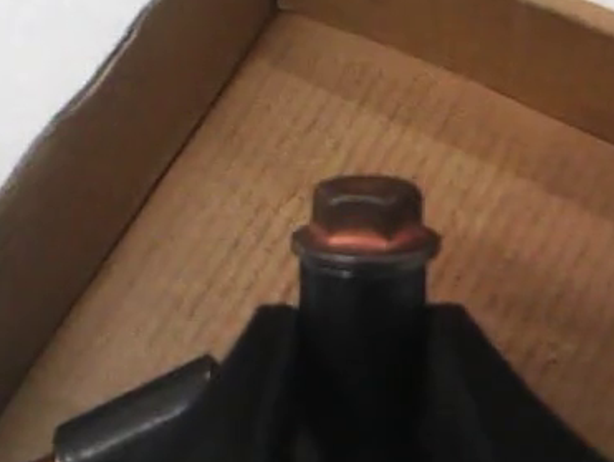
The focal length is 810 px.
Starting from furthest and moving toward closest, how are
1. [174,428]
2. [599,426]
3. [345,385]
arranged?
1. [599,426]
2. [345,385]
3. [174,428]

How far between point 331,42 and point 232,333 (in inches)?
3.09

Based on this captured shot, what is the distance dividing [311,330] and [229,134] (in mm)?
103

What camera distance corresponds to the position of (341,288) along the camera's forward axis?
0.359 ft

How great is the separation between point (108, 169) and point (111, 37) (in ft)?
0.164

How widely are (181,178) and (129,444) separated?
0.064 meters

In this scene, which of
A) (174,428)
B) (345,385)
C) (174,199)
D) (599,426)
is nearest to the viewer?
(174,428)

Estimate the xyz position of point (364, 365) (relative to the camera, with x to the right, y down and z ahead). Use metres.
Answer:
(0.008, 0.018, 0.110)

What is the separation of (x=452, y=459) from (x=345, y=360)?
20 mm

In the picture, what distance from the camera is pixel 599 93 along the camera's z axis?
0.174m

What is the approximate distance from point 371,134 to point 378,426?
0.102 metres

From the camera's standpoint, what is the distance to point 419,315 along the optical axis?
11.3cm

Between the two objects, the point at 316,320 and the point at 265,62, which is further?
the point at 265,62

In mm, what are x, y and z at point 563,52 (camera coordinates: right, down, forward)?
(55, -38, 169)

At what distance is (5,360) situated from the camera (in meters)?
0.188

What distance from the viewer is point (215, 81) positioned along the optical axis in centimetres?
20.8

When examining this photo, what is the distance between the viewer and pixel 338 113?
20.4 centimetres

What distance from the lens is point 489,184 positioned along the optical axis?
0.193 meters

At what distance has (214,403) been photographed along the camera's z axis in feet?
0.299

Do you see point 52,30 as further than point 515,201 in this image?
Yes

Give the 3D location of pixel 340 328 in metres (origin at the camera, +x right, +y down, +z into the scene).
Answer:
(0.004, 0.013, 0.110)

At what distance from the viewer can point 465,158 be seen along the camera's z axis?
0.195 m

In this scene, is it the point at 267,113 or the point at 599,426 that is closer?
the point at 599,426
